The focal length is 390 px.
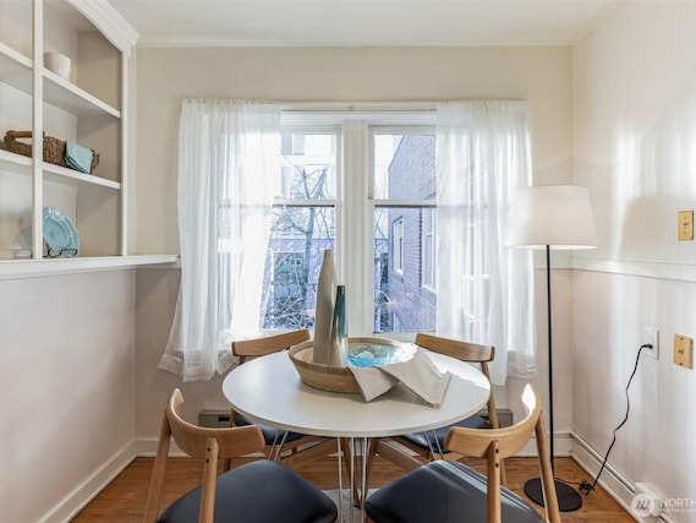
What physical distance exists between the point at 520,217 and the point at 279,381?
135 centimetres

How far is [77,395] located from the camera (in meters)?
1.92

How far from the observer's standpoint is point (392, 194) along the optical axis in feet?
8.06

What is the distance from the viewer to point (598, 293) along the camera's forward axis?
2147 mm

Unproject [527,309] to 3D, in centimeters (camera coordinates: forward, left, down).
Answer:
(225, -104, 28)

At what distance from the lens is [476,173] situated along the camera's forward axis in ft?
7.37

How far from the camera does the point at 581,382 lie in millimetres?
2311

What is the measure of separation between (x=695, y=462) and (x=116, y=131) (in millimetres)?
2990

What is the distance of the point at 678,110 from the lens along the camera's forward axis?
5.28 ft

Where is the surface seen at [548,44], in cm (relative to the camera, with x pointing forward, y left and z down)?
(234, -121, -131)

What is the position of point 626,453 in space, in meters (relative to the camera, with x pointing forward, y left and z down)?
(1.91, -1.37, 0.95)

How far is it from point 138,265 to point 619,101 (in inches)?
106

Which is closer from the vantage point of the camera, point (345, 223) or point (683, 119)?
point (683, 119)

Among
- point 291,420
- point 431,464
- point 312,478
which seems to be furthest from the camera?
point 312,478

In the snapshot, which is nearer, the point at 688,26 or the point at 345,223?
the point at 688,26

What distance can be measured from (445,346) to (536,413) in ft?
2.64

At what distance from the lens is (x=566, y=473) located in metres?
2.20

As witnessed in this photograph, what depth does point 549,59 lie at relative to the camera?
235cm

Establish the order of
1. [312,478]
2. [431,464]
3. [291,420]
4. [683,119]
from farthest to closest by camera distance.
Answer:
1. [312,478]
2. [683,119]
3. [431,464]
4. [291,420]

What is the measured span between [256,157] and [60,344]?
4.42 ft

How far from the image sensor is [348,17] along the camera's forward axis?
210 cm

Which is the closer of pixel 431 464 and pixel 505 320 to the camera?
pixel 431 464

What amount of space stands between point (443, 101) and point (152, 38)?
176 cm
